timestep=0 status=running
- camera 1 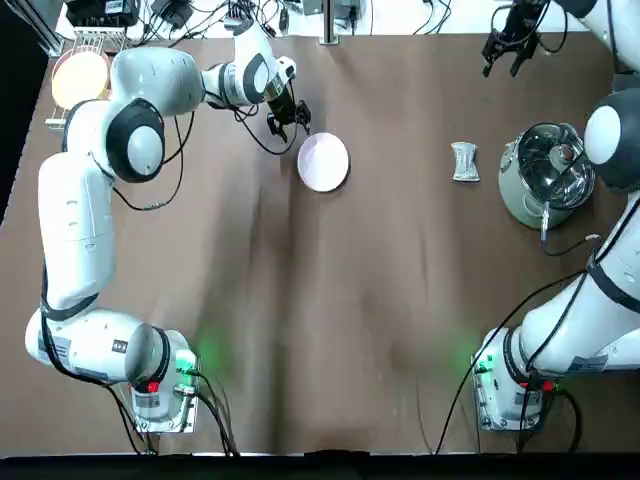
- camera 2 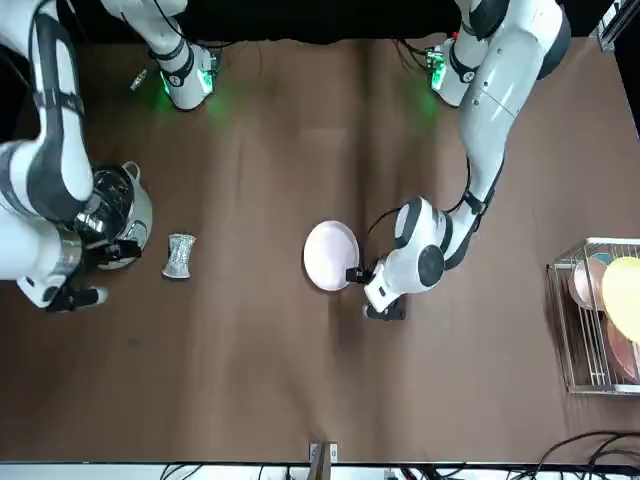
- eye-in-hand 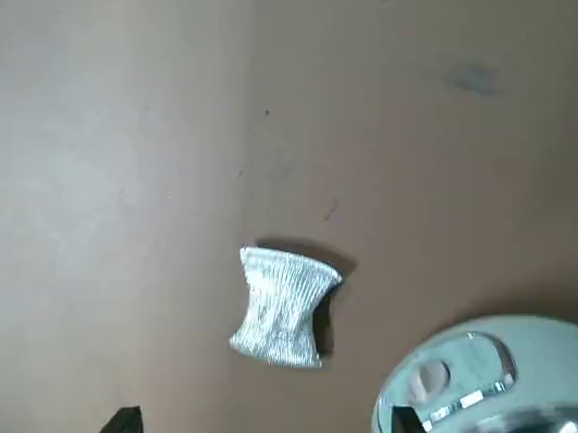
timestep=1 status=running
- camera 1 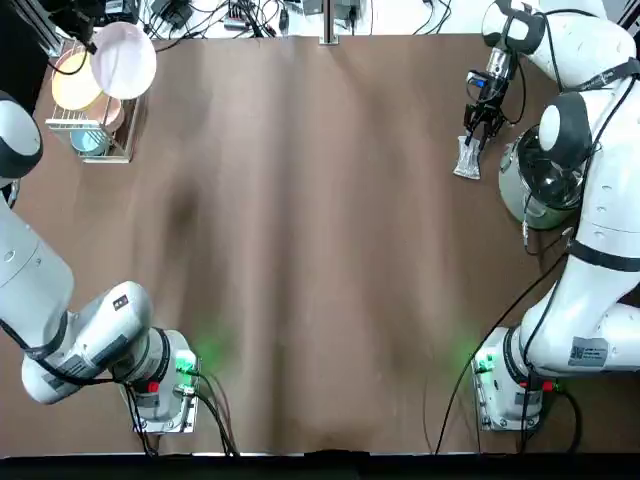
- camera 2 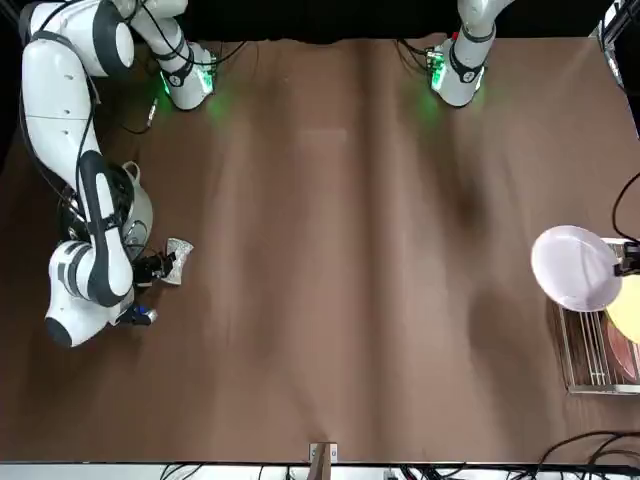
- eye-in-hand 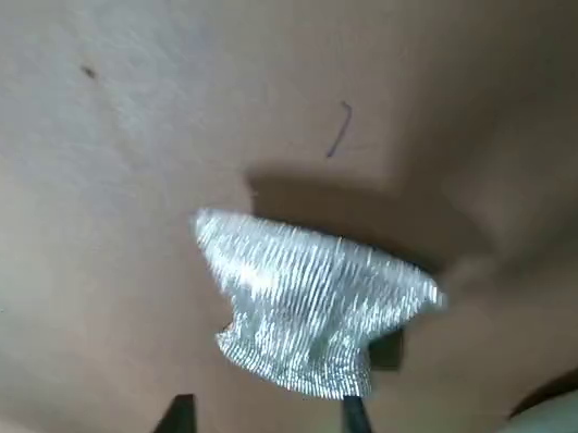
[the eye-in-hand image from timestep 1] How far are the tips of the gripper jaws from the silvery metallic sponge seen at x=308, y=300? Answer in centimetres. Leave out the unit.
4.3
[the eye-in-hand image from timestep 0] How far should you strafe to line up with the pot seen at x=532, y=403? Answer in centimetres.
16.3 to the right
